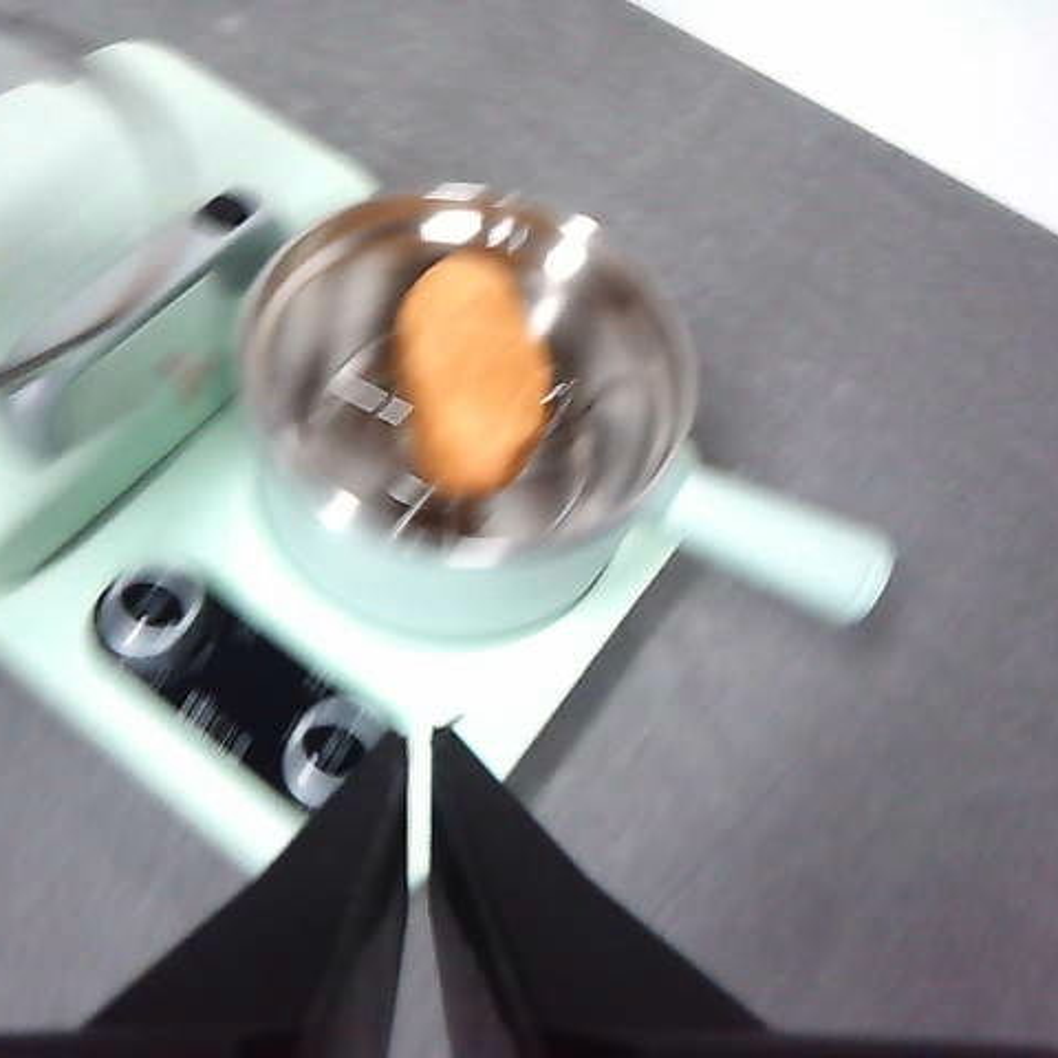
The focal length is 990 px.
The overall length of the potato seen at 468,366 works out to 9.1cm.
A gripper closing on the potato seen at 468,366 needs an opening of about 5.5cm.
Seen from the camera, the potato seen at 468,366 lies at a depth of 34.7cm.
